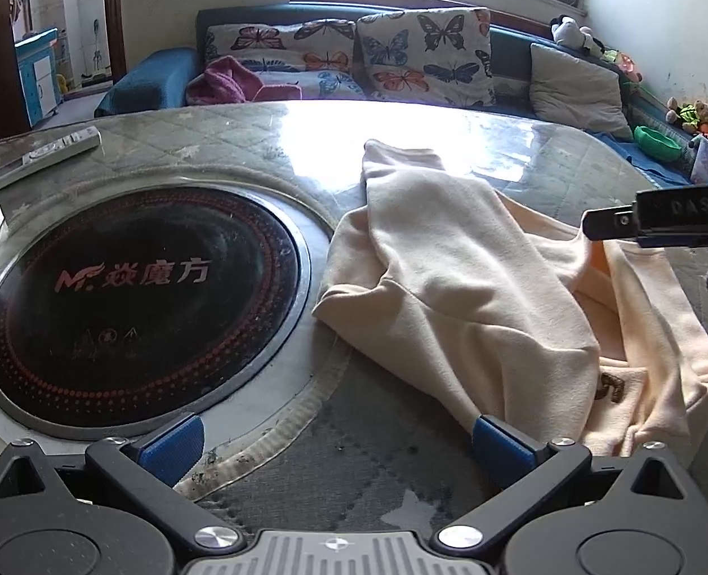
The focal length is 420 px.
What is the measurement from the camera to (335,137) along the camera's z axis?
414 millimetres

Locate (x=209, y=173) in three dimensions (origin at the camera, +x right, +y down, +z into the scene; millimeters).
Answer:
(-126, -102, 344)

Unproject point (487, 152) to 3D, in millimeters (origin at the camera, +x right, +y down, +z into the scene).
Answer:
(146, -149, 427)

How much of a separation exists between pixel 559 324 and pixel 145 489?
0.594 feet

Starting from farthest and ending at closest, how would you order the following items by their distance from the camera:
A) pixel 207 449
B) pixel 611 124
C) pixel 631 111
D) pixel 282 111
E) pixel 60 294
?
pixel 631 111 → pixel 611 124 → pixel 282 111 → pixel 60 294 → pixel 207 449

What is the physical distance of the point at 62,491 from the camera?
59mm

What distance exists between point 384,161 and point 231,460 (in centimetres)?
27.5

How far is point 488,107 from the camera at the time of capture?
1671 mm

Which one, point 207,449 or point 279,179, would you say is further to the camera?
point 279,179

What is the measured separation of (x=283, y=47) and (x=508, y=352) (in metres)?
1.65

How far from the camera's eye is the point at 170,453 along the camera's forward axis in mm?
105

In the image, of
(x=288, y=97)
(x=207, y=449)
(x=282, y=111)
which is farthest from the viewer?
(x=288, y=97)

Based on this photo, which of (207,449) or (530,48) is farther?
(530,48)

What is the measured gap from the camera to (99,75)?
10.019 feet

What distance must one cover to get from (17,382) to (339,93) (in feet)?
4.88

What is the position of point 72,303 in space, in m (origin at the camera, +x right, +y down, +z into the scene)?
(-0.175, 0.007, 0.219)

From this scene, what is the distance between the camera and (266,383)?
0.635 ft

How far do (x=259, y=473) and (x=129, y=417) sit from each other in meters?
0.07

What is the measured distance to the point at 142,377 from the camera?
18.8 cm

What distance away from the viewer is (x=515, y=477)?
100mm

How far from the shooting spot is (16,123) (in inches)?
64.36

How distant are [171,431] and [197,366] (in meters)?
0.09

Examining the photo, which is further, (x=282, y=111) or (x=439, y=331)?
(x=282, y=111)
